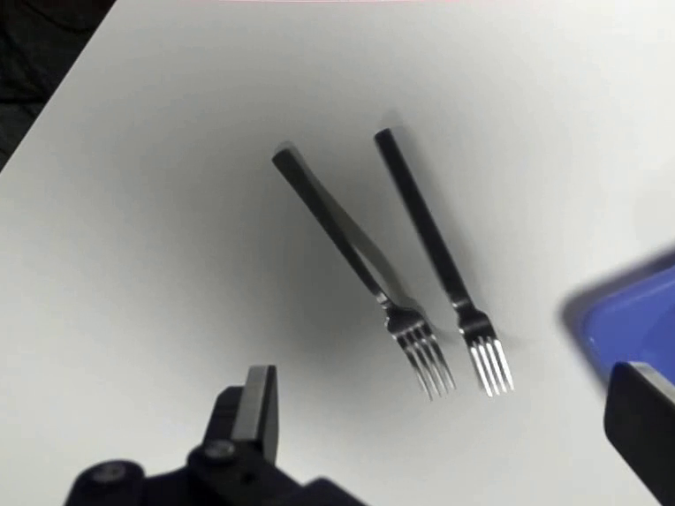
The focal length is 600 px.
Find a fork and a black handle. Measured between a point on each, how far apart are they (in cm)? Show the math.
Fork: pixel (408, 328), depth ≈ 42.0 cm
Black handle: pixel (385, 139), depth ≈ 36.2 cm
Gap across the image ≈ 11.6 cm
Depth gap = 42.0 − 36.2 = 5.8 cm
Total distance = √(gap across the image² + depth gap²) = √(11.6² + 5.8²) = 13.0 cm
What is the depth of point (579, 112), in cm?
33.8
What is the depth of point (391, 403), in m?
0.461
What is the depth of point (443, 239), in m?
0.386
